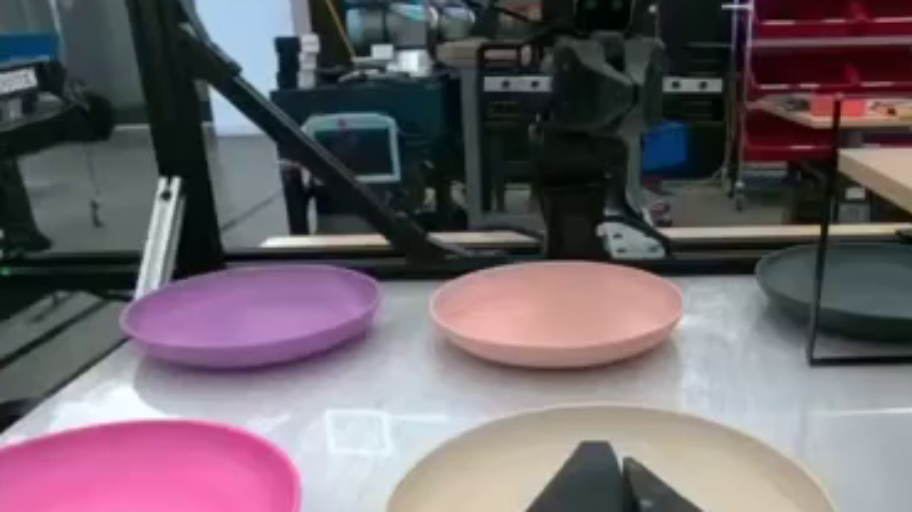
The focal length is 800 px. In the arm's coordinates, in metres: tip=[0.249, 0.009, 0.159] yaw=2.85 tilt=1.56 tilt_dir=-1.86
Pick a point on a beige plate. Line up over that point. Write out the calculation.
Beige plate: pixel (478, 505)
Spot straight below the gripper: below the picture
Error right in the picture ≈ -0.042 m
Error up in the picture ≈ 0.248 m
Picture right, in the arm's axes = (cos(yaw), sin(yaw)) = (cos(2.85), sin(2.85)) = (-0.958, 0.287)
Picture up, in the arm's axes = (-sin(yaw), cos(yaw)) = (-0.287, -0.958)
Move = error right · picture right + error up · picture up = -0.042 · (-0.958, 0.287) + 0.248 · (-0.287, -0.958) = (-0.031, -0.250) m
New position = tip + move = (0.249, 0.009) + (-0.031, -0.250) = (0.218, -0.241) m
Length of the move = √((-0.031)² + (-0.250)²) = 0.252 m
Lined up to begin with (within 0.02 m)? 0.252 ≥ 0.02, so no
